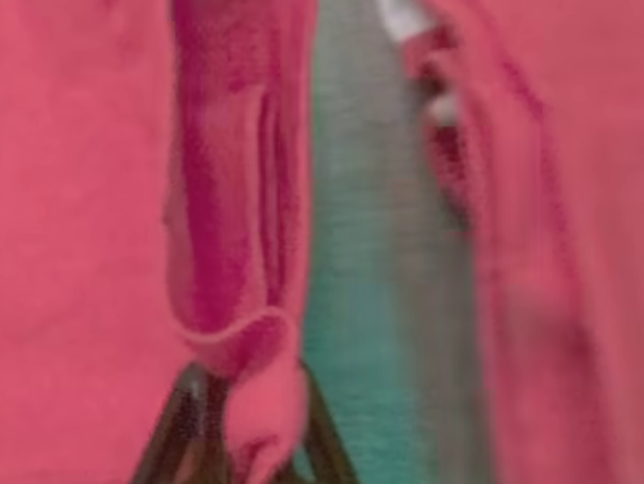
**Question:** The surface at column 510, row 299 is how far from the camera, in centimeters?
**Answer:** 10.4 cm

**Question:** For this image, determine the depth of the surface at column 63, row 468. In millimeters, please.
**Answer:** 105 mm

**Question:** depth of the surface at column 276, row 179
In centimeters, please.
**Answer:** 11.3 cm

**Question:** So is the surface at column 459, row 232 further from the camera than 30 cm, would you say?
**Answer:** No

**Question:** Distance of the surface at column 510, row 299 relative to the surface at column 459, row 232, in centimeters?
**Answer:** 3.9 cm

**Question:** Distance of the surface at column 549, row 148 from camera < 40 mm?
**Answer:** No

